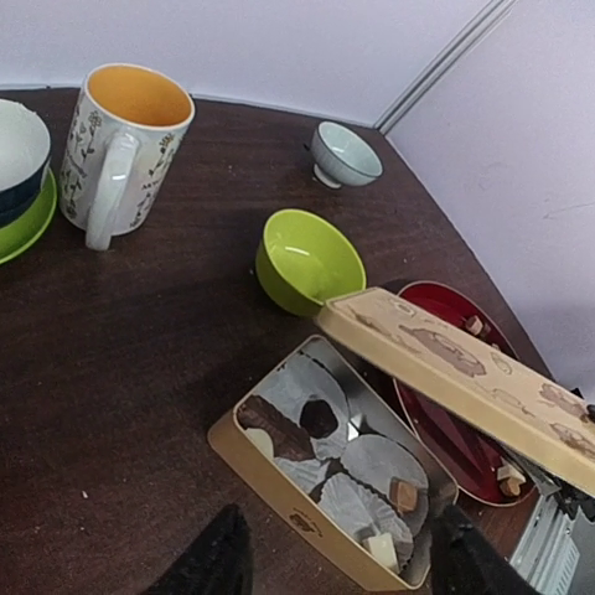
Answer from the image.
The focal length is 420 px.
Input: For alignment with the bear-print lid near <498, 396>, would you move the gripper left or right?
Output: Right
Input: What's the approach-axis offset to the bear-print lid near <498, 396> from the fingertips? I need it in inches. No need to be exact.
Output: 4 in
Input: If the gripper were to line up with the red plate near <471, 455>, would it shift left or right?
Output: Right
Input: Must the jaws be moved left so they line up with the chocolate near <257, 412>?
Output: Yes
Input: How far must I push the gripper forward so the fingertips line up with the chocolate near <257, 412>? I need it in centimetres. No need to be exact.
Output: 18 cm
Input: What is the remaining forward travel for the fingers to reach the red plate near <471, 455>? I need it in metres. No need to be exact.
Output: 0.28 m
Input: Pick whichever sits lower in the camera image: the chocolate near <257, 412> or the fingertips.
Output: The fingertips
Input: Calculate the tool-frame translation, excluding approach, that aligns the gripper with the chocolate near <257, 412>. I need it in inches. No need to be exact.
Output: 2 in left, then 4 in down
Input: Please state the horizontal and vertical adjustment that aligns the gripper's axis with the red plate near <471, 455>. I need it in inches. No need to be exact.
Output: 6 in right, then 10 in down
